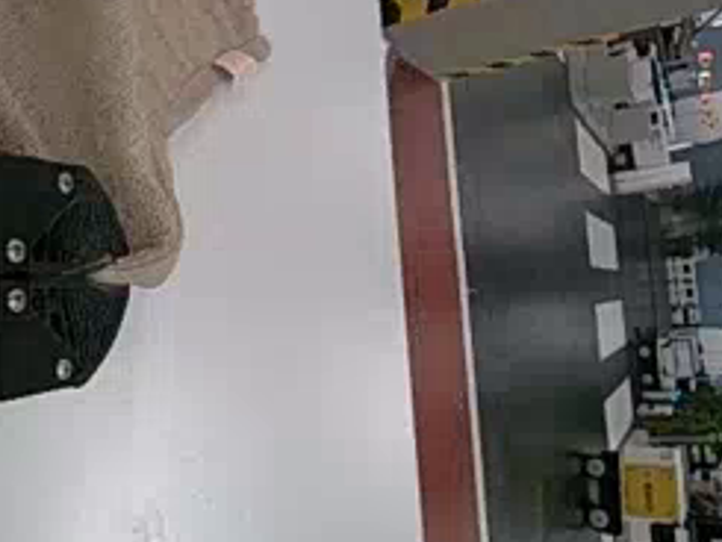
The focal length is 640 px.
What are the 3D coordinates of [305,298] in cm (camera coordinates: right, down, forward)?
(-4.1, 2.0, 45.9)

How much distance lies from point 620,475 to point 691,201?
10.270 m

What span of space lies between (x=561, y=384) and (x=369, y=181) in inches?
181.19

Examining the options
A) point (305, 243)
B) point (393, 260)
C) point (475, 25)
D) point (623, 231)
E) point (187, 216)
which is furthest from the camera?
point (623, 231)

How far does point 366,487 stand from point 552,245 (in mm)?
4775

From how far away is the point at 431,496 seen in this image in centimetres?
266.4

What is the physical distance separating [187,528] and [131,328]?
0.112m

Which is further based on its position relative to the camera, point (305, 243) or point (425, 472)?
point (425, 472)

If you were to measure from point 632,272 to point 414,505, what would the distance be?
9.044 m

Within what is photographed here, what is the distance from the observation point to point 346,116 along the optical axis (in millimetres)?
539

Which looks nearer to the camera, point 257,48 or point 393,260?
point 257,48

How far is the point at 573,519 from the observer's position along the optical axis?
4665 mm

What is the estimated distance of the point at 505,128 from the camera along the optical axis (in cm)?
418.3

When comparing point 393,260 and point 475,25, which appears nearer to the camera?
point 393,260

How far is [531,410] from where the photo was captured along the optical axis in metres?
4.061

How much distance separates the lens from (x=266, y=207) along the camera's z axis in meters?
0.432

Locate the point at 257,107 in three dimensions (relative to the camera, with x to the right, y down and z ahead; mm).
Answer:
(-71, -112, 436)

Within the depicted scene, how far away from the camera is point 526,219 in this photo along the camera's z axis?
4.391m

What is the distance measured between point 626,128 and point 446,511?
659.0 centimetres

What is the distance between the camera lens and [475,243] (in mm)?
3438

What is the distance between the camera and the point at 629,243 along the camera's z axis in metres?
8.987

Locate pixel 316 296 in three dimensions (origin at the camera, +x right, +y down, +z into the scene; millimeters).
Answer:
(-33, 19, 472)

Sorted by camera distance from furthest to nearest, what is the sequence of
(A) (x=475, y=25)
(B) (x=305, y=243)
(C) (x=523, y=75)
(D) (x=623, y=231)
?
(D) (x=623, y=231)
(C) (x=523, y=75)
(A) (x=475, y=25)
(B) (x=305, y=243)
